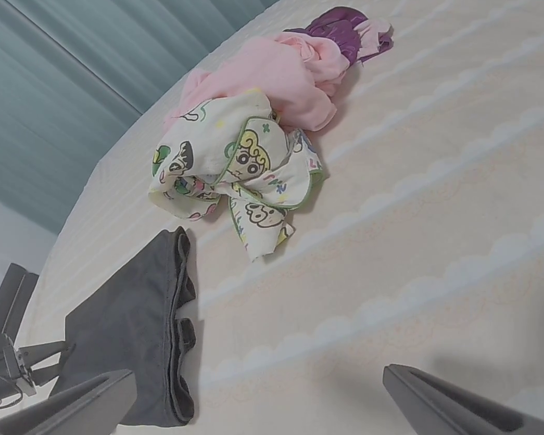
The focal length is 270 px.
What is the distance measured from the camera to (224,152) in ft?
0.72

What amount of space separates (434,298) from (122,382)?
0.504 feet

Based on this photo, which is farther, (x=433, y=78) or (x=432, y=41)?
(x=432, y=41)

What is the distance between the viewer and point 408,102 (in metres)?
0.23

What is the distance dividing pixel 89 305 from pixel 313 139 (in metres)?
0.39

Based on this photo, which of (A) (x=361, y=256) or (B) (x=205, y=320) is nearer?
(A) (x=361, y=256)

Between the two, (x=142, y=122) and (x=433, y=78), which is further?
(x=142, y=122)

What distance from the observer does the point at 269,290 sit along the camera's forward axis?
0.21 meters

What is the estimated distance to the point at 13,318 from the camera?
1503 mm

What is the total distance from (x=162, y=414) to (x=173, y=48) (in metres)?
1.70

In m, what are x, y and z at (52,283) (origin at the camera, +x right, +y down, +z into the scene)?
(-0.679, 0.196, 0.665)

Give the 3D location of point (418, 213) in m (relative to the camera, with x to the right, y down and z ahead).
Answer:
(0.098, -0.004, 0.169)

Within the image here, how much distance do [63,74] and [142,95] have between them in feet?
1.78

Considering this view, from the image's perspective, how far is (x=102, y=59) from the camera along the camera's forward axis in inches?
51.02

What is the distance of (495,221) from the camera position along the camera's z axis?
0.14m

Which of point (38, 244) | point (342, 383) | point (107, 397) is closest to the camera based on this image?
point (107, 397)

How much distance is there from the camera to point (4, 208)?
177.8 cm

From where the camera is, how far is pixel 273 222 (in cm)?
22.5

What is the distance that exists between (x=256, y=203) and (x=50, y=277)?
922mm

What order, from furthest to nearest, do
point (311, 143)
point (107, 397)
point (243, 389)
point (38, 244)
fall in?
1. point (38, 244)
2. point (311, 143)
3. point (243, 389)
4. point (107, 397)

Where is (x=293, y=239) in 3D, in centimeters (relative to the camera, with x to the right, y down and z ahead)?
(1.8, 1.8, 22.2)

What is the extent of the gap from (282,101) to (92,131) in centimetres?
190.5

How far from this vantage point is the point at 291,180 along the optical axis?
0.23 meters
